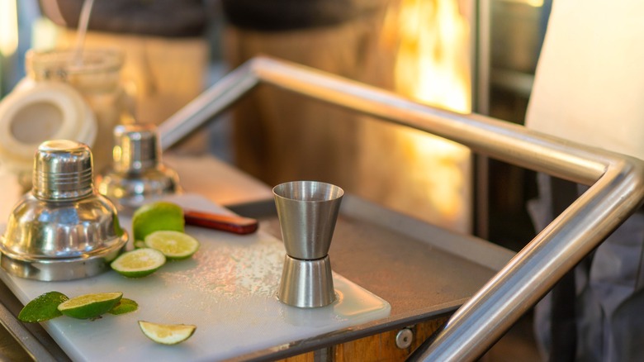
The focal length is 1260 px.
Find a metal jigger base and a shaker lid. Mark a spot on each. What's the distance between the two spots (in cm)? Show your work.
Metal jigger base: pixel (306, 283), depth ≈ 80.1 cm
Shaker lid: pixel (63, 170), depth ≈ 85.5 cm
Gap across the image ≈ 18.0 cm
Depth gap = 85.5 - 80.1 = 5.4 cm
Distance = √(gap across the image² + depth gap²) = √(18.0² + 5.4²) = 18.8 cm
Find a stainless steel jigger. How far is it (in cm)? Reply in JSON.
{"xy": [307, 240], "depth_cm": 78.7}
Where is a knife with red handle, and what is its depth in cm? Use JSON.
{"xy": [221, 221], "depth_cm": 95.5}
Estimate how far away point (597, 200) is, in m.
0.786
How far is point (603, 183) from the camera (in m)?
0.792
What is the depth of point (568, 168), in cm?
83.5
